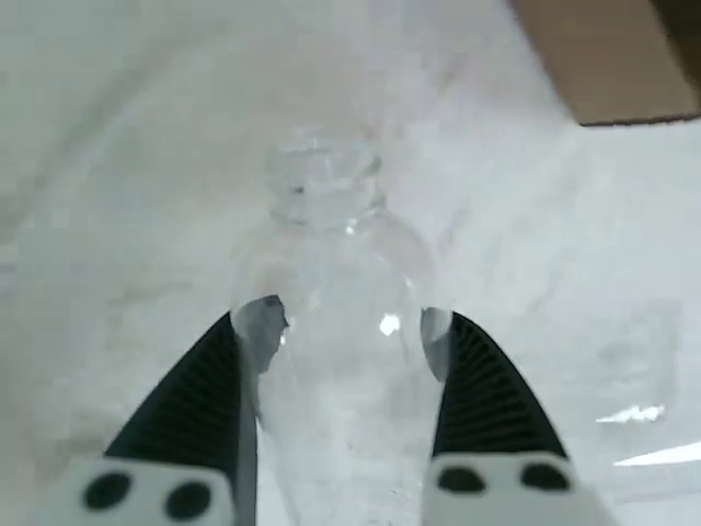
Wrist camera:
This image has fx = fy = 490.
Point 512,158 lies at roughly 169 millimetres from the camera.
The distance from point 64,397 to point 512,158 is 170 millimetres.
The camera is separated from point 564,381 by 185 millimetres.
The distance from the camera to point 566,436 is 190 millimetres.
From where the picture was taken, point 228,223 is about 160 millimetres away.
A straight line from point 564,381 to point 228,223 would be 134 millimetres long.
